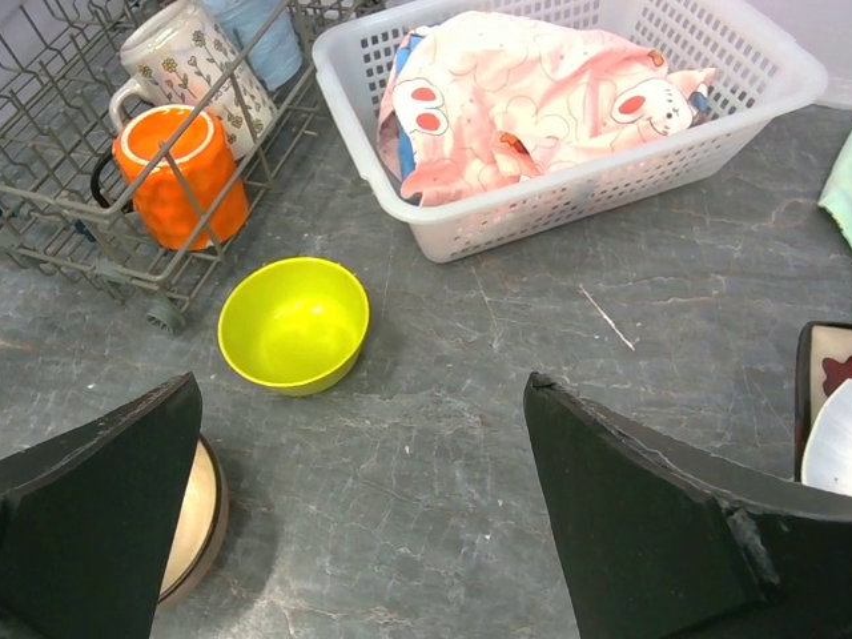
If the patterned mug near 180,52 got shoved toward the thin white scratch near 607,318, would it move to the right from the camera's view? Yes.
Does nudging the thin white scratch toward the left edge of the picture mean closing in on the orange mug near 199,152 sideways? Yes.
In pixel coordinates where y counts downward from the top row, which of the orange mug near 199,152 or the patterned mug near 180,52 has the smaller y value? The patterned mug.
If you push the orange mug near 199,152 sideways from its left side, as seen from the camera, does it move away from the gripper or toward the gripper? Toward the gripper.
